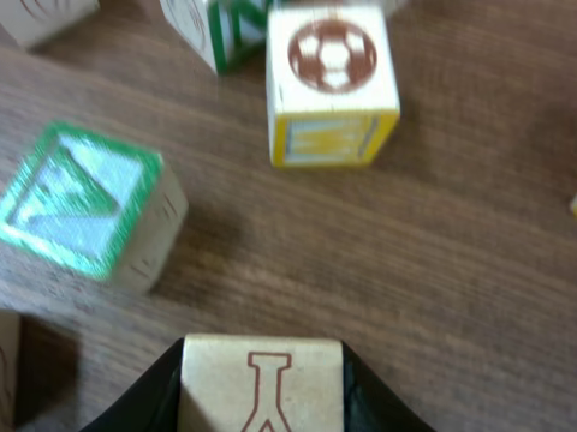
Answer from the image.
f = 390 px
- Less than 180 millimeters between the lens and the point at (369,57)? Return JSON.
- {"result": true}
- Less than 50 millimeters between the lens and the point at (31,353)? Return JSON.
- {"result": false}
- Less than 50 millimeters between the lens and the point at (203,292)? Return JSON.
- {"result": false}
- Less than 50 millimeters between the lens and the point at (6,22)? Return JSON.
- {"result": false}
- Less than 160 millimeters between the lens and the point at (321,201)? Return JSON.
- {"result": true}
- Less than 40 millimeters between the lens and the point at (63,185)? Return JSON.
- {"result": false}
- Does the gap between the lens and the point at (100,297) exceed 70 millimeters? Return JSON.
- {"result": true}
